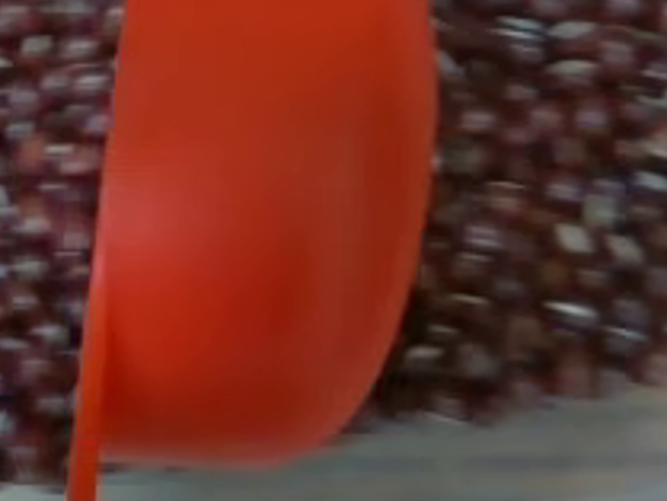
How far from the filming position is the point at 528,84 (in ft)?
0.533

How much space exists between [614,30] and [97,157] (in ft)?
0.251

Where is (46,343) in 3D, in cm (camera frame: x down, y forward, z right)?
(1.4, 14.8, -4.2)

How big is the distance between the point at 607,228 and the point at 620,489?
67 millimetres

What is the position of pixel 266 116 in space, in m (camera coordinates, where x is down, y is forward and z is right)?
(-0.013, 0.099, -0.007)

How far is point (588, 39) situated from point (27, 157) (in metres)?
0.083

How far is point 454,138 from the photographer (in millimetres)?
163

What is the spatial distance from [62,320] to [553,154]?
76 millimetres

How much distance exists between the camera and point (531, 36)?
162mm

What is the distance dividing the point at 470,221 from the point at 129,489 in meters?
0.082

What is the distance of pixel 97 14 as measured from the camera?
15.0 cm

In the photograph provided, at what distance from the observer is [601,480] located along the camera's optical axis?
203 millimetres

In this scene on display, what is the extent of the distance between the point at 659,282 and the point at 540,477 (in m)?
0.058

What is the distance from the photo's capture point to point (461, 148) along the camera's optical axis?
162 mm

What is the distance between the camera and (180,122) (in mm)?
97

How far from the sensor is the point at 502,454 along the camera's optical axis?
0.200 meters

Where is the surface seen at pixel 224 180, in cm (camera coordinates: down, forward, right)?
(-0.7, 9.7, -1.0)

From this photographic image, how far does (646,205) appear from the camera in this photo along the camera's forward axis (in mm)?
159
